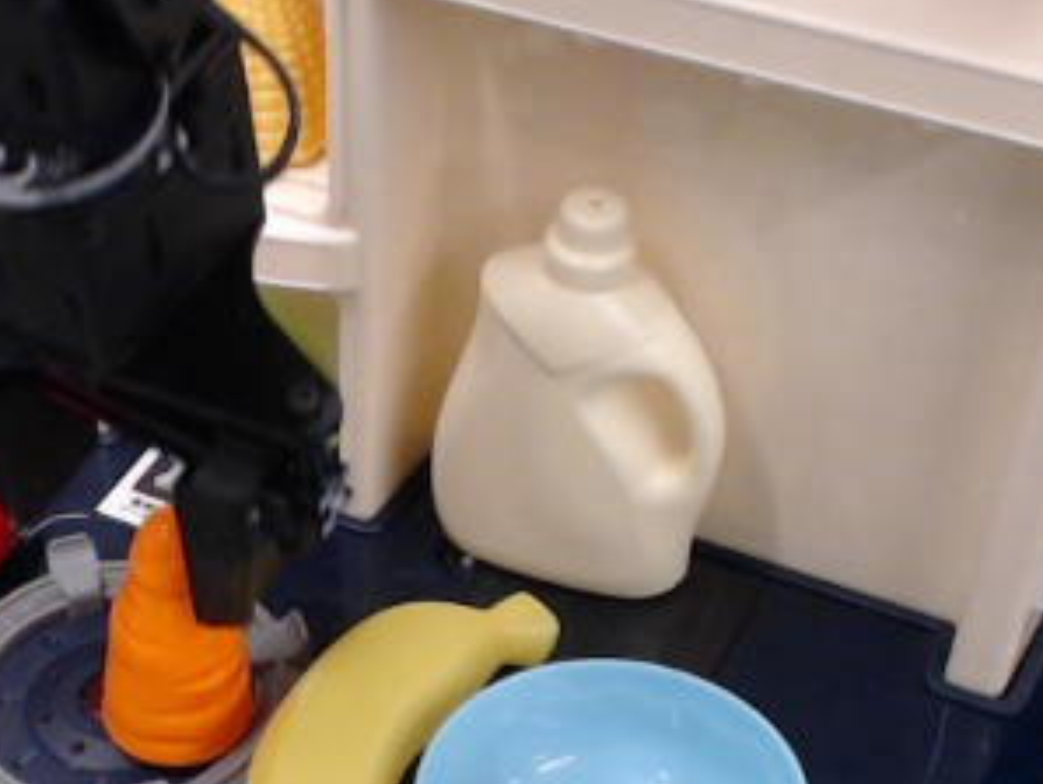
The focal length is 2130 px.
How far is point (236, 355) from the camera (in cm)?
36.1
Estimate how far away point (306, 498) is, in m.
0.366
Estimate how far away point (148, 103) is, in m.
0.331
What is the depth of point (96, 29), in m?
0.314
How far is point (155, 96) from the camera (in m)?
0.332
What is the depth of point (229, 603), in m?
0.394
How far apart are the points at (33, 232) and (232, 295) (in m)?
0.041
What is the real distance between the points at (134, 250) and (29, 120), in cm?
3.4
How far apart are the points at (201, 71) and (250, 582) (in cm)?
9.3
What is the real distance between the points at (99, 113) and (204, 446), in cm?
6.6
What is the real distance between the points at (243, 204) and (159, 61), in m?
0.054
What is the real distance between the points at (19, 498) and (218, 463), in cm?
7.1
